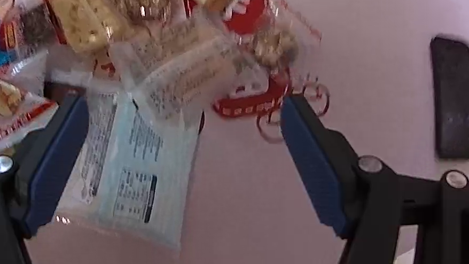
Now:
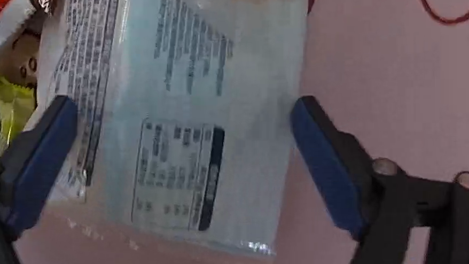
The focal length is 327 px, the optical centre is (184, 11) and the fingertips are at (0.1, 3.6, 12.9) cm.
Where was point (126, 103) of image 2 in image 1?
[115, 160]
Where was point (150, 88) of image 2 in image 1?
[126, 155]
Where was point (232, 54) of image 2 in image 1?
[162, 146]
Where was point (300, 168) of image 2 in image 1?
[192, 201]
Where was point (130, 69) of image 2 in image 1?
[118, 146]
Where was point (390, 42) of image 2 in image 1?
[239, 148]
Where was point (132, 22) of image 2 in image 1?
[120, 126]
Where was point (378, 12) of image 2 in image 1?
[234, 134]
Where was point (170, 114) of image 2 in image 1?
[134, 167]
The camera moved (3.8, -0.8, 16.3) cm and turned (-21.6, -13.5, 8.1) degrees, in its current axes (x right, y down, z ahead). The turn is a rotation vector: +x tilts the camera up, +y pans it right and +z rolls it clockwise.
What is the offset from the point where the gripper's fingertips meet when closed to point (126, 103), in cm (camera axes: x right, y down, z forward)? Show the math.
Match in image 1: (115, 160)
Lens distortion: too large to triangulate
Estimated depth ~ 11.4 cm
Right of the camera ~ -2.1 cm
Down from the camera ~ 3.4 cm
Offset = (right, down, depth) - fingertips = (-2.1, 3.4, 11.4) - (0.1, 3.6, 12.9) = (-2.2, -0.2, -1.5) cm
Between the fingers? maybe
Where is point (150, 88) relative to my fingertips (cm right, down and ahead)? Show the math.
Match in image 1: (126, 155)
Lens distortion: too large to triangulate
Estimated depth ~ 11.6 cm
Right of the camera = (x - centre x) * depth / focal length = (150 - 184) * 11.6 / 327 = -1.2 cm
Down from the camera = (y - centre y) * depth / focal length = (88 - 11) * 11.6 / 327 = 2.7 cm
Offset = (right, down, depth) - fingertips = (-1.2, 2.7, 11.6) - (0.1, 3.6, 12.9) = (-1.3, -0.9, -1.3) cm
Between the fingers? maybe
